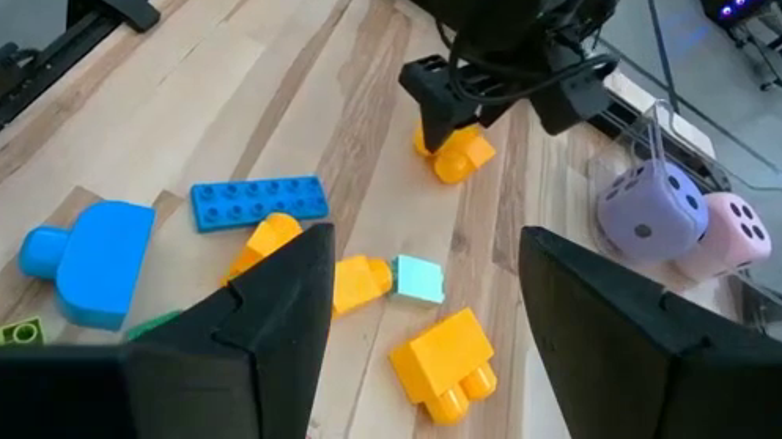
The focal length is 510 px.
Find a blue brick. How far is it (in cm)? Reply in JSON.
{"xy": [232, 203], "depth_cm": 34.9}
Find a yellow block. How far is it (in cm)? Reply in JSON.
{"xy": [441, 361], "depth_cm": 34.2}
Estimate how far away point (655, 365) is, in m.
0.062
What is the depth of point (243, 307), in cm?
6.8
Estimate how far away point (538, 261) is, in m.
0.094
